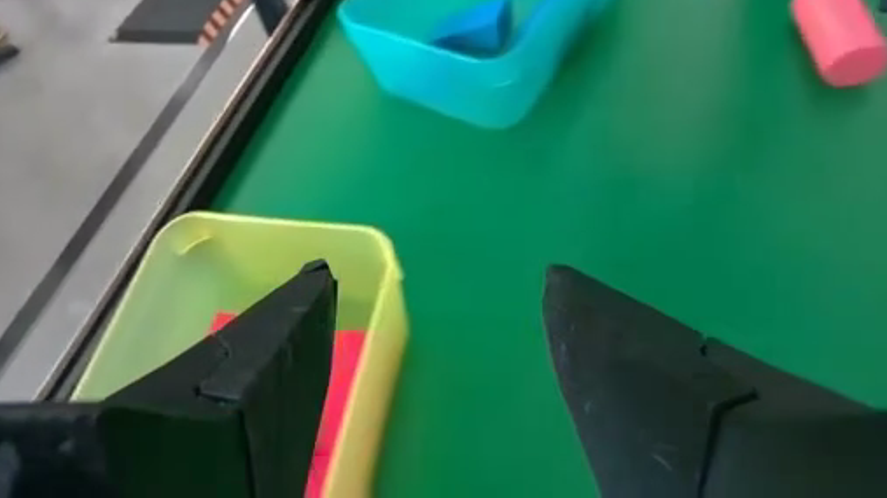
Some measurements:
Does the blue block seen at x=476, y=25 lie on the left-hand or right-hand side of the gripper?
right
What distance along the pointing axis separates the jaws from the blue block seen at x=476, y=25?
295 millimetres
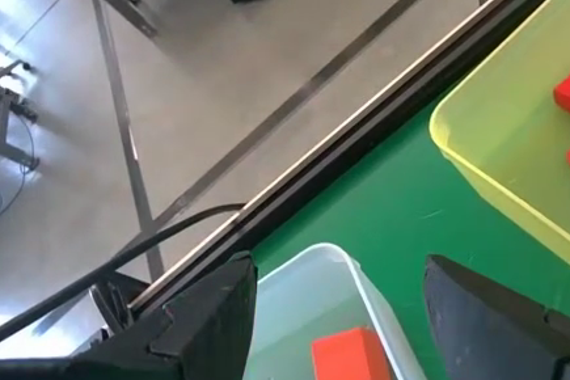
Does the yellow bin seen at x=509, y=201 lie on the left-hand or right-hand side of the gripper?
right
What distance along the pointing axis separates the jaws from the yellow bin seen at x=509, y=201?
80 millimetres
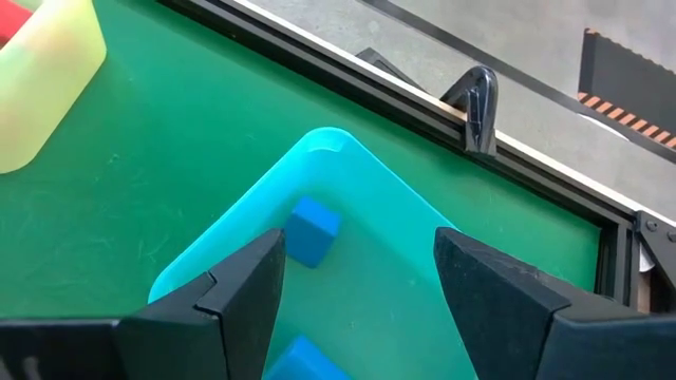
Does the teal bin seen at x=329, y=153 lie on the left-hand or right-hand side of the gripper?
left
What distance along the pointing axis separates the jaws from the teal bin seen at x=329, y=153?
93 millimetres
